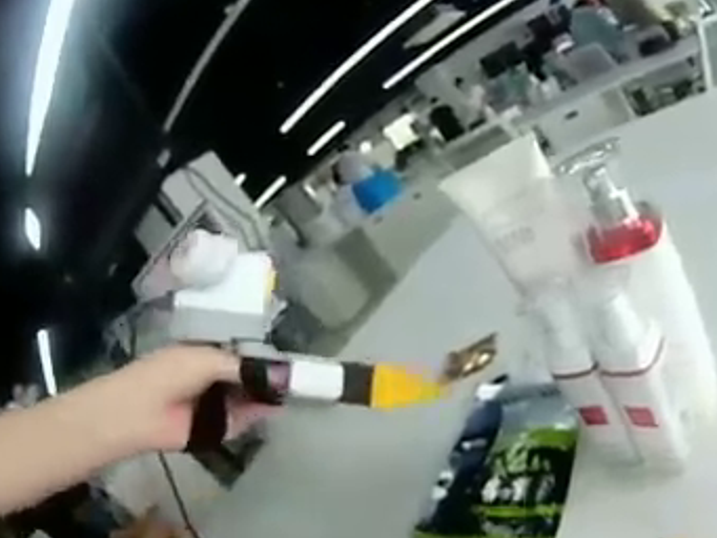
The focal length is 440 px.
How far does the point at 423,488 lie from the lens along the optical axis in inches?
12.63

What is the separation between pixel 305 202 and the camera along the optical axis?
16.275ft

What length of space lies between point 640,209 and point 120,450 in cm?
32.9

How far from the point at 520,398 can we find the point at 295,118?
4.968 meters

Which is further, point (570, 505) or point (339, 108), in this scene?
point (339, 108)

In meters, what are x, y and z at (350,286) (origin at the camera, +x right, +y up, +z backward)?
(-0.074, -0.154, -3.897)

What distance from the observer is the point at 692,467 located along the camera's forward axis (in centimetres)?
17.0

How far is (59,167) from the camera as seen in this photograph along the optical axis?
768 mm

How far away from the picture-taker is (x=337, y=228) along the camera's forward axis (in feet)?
11.928

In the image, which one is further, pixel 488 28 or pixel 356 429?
pixel 488 28

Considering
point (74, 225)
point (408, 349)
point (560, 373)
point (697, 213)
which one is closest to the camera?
point (560, 373)

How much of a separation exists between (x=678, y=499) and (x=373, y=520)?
0.245 m

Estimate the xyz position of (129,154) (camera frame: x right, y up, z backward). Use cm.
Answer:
(-36.9, 19.9, -63.8)

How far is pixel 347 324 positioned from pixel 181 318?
143.31 inches

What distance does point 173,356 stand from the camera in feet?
0.867

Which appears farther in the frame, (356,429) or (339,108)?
(339,108)

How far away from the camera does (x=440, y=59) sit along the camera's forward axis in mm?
4597

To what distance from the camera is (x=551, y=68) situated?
4.067 metres

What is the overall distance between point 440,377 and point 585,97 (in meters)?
2.224

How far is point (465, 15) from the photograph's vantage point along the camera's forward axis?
4.355 meters

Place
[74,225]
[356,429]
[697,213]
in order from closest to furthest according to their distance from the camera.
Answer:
1. [697,213]
2. [356,429]
3. [74,225]

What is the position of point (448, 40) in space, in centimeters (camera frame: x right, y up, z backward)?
(90.4, 261.9, -449.2)

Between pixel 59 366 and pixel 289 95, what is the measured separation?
3.675 meters
